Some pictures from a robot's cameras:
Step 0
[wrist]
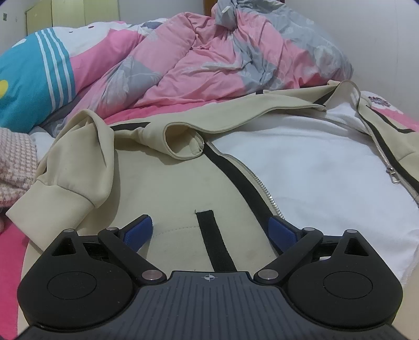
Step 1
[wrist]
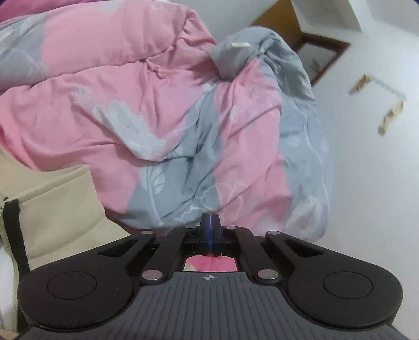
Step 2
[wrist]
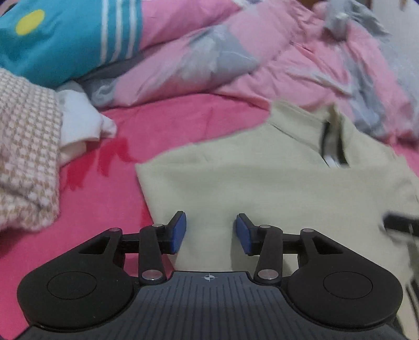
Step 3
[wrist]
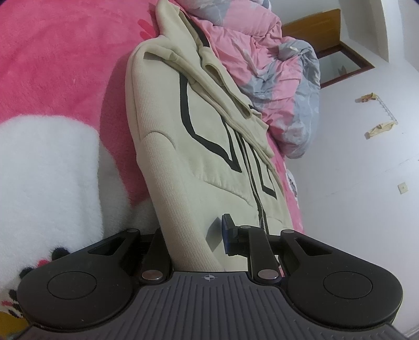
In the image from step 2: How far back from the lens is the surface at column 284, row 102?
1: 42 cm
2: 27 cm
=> 2
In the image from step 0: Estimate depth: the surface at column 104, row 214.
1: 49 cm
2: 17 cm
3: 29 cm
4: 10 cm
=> 2
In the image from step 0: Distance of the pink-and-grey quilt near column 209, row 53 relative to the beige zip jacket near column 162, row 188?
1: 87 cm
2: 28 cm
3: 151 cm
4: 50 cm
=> 4
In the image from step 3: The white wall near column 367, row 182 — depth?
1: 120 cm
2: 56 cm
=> 1
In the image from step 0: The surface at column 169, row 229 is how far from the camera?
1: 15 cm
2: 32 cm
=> 1
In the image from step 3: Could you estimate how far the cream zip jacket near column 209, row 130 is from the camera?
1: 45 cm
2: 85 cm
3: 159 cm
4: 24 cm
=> 4
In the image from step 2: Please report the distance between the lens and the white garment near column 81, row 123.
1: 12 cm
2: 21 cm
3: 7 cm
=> 2
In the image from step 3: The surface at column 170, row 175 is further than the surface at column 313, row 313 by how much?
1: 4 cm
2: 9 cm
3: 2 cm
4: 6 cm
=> 4
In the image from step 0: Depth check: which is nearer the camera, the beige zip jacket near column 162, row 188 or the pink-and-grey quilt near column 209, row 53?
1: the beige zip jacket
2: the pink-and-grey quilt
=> 1
